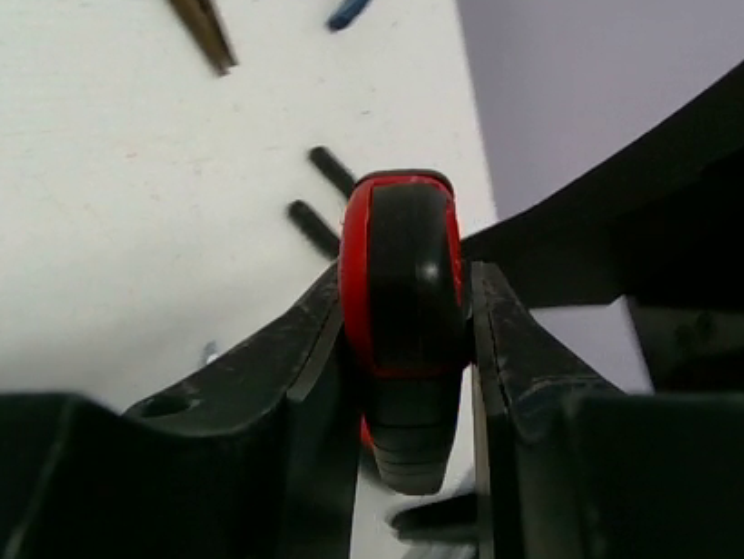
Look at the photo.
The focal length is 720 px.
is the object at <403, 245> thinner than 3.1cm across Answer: yes
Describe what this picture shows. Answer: A dark two-jawed gripper holds a red and black object above a white surface with several blurry items on it, including a brown one and a blue one near the top.
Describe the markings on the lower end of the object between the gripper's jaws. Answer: The lower end is dark with a few ridges or lines running across it.
